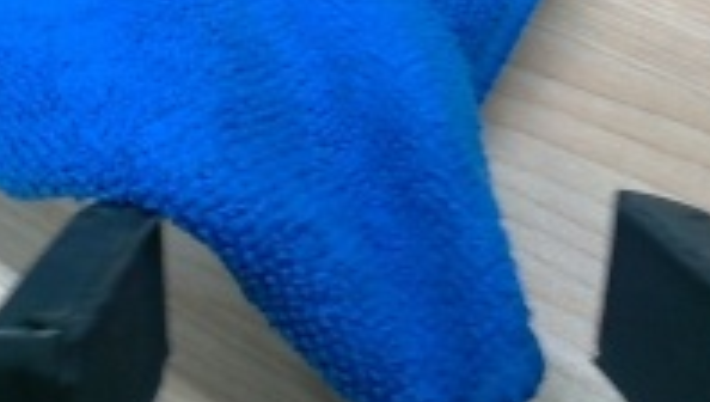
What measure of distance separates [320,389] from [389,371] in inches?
1.66

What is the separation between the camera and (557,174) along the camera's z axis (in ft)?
0.487

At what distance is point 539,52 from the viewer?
0.533 ft

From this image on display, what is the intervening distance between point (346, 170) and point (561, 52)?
3.32 inches

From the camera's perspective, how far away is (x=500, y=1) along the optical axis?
150 mm

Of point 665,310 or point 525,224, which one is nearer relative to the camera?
point 665,310

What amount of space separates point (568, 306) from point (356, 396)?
5.7cm

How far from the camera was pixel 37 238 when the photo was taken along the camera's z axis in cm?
14.6

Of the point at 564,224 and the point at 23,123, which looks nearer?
the point at 23,123

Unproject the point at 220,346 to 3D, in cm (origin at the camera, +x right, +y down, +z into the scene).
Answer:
(-2.3, 2.5, 13.4)

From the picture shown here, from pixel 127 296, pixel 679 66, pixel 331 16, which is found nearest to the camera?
pixel 127 296

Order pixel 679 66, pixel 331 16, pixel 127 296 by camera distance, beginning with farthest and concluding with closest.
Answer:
pixel 679 66 → pixel 331 16 → pixel 127 296

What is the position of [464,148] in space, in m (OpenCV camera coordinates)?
(0.014, -0.007, 0.099)

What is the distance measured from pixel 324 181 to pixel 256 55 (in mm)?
18

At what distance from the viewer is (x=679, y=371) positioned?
0.083m

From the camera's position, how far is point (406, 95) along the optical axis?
9.9 centimetres

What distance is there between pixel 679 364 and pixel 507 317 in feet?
0.065

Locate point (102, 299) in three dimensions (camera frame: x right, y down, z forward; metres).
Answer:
(-0.024, 0.009, 0.073)

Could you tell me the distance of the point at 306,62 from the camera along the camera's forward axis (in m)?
0.099

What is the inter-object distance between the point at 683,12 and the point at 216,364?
0.391 feet

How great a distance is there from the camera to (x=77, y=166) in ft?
0.305

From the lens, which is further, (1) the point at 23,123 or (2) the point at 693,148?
(2) the point at 693,148

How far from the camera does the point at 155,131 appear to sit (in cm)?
9.2
